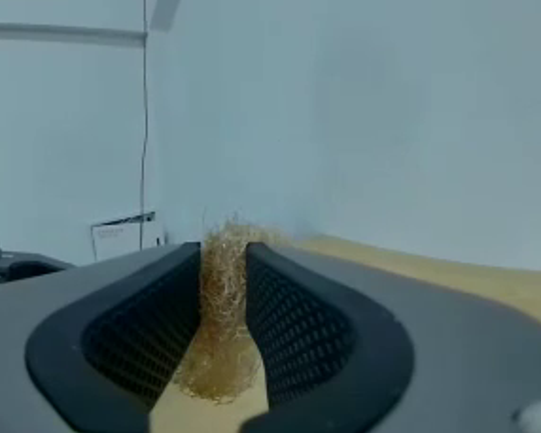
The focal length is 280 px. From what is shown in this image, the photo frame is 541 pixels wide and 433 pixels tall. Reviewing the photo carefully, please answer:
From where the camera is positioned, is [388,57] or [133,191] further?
[133,191]

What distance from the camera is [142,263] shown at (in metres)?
0.100

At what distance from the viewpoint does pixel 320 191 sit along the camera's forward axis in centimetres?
74.7

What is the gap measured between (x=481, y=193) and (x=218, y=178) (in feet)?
2.538

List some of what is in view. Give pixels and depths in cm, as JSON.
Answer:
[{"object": "sponge", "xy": [224, 314], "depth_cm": 12.7}]

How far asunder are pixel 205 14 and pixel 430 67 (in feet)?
2.502

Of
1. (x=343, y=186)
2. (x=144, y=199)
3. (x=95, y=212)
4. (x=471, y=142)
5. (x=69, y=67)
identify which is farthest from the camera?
(x=144, y=199)

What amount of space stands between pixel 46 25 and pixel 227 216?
0.979 meters

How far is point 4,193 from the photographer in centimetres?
78.1

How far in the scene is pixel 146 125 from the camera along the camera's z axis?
42.59 inches

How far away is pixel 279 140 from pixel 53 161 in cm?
82.5

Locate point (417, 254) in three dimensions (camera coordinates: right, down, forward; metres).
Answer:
(0.314, 0.095, 0.631)

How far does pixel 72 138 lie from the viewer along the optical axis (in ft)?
2.926

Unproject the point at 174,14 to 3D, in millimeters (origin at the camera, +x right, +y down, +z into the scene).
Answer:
(-377, -792, 895)

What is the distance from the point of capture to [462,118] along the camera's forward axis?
470 mm

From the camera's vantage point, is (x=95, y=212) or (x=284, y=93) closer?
(x=284, y=93)

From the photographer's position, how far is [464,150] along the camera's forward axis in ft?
1.606

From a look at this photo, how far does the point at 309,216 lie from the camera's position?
0.793m
